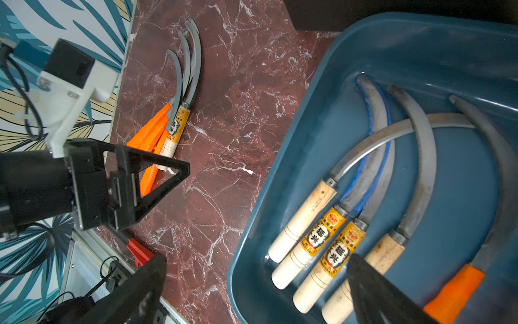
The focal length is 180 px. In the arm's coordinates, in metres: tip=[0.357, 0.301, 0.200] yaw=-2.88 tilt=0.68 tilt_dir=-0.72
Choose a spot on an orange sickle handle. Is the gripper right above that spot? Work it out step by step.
Orange sickle handle: pixel (445, 307)
Spot straight below the gripper: (304, 211)
Offset right in the image ≈ 0.140 m
Offset up in the image ≈ -0.083 m
Image right, in the arm's axes = (cos(yaw), sin(yaw)) = (cos(-2.88), sin(-2.88)) = (-0.966, -0.259)
Image up, in the arm's axes = (-sin(yaw), cos(yaw)) = (0.259, -0.966)
Move = offset right * image right + offset up * image up = 0.140 * (-0.966, -0.259) + (-0.083) * (0.259, -0.966) = (-0.157, 0.044) m
Goal = tip + move = (0.357, 0.301) + (-0.157, 0.044) = (0.200, 0.345) m
Distance to move = sqrt((-0.157)^2 + 0.044^2) = 0.163 m
Lined up (within 0.02 m)? 0.163 >= 0.02, so no
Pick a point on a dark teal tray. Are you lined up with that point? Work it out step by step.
Dark teal tray: pixel (441, 56)
Spot straight below the gripper: (304, 211)
Offset right in the image ≈ 0.134 m
Offset up in the image ≈ 0.150 m
Image right, in the arm's axes = (cos(yaw), sin(yaw)) = (cos(-2.88), sin(-2.88)) = (-0.966, -0.259)
Image up, in the arm's axes = (-sin(yaw), cos(yaw)) = (0.259, -0.966)
Move = offset right * image right + offset up * image up = 0.134 * (-0.966, -0.259) + 0.150 * (0.259, -0.966) = (-0.091, -0.180) m
Goal = tip + move = (0.357, 0.301) + (-0.091, -0.180) = (0.266, 0.121) m
Distance to move = sqrt((-0.091)^2 + (-0.180)^2) = 0.202 m
Lined up (within 0.02 m)? 0.202 >= 0.02, so no
